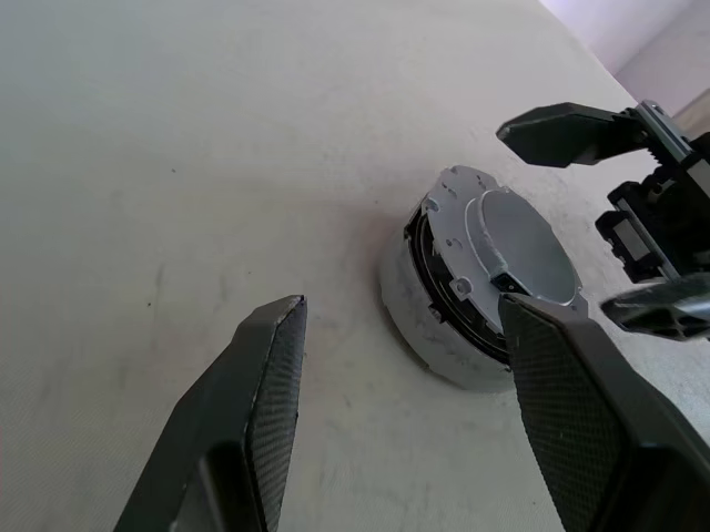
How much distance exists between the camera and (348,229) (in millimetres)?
194

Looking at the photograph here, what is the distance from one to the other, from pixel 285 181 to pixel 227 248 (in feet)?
0.154

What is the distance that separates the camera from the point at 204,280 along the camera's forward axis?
148 mm

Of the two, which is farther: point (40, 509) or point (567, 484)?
point (40, 509)

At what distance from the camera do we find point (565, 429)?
0.238 feet

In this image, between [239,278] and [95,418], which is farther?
[239,278]

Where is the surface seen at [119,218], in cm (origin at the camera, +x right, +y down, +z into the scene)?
(-7.9, -1.8, 14.5)

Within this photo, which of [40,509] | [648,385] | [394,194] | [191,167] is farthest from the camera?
[394,194]

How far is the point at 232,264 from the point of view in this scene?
15.7 cm

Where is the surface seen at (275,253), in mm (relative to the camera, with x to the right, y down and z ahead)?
(-31, -7, 169)

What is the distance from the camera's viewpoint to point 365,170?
8.67 inches

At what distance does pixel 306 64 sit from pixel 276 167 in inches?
3.49

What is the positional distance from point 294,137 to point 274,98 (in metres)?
0.026

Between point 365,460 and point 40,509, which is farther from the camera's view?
point 365,460

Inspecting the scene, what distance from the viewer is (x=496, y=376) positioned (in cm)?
16.3

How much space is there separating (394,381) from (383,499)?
0.133ft

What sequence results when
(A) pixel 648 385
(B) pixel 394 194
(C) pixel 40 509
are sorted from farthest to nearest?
(B) pixel 394 194, (C) pixel 40 509, (A) pixel 648 385

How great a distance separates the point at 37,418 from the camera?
0.347 feet

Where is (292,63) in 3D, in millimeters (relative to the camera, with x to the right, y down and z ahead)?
(-36, -114, 239)

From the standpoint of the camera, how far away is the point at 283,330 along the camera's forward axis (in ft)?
0.272

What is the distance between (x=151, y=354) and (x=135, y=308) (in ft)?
0.051

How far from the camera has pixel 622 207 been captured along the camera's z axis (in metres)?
0.187

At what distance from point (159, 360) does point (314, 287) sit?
0.063 meters
